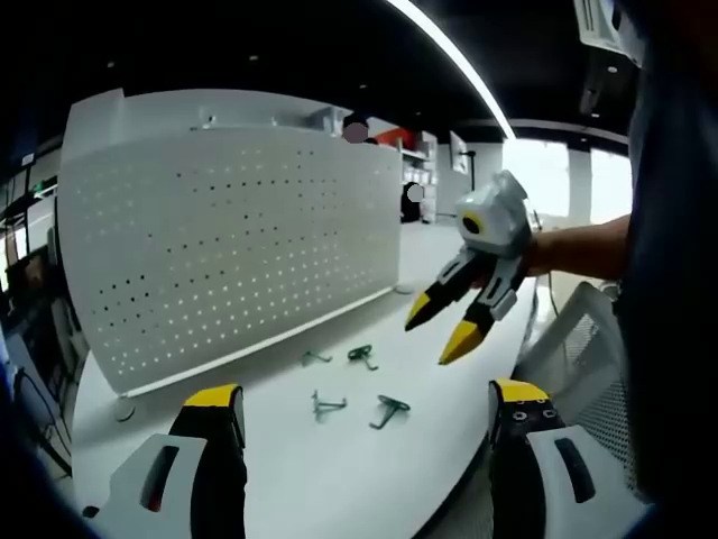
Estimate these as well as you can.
Q1. At which pixel can you see a white table, and how far away, in millimeters?
A1. (336, 473), 180 mm

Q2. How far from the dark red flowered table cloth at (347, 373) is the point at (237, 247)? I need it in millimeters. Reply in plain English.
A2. I don't see any dark red flowered table cloth in this image.

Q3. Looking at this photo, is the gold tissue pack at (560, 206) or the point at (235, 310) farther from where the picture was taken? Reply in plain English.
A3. I don't see the gold tissue pack anywhere in the frame.

Q4. What is the true 3D distance from the point at (393, 152) to the point at (338, 323)? I need it in millimeters. Reply in plain English.
A4. Straight line: 427 mm.

Q5. Looking at this photo, is the point at (295, 299) or the point at (545, 138) farther from where the picture was taken? Reply in plain English.
A5. That's the point at (545, 138).

Q6. Compared with the point at (373, 413), is the pegboard at (224, 241) farther from the camera?
A6. yes

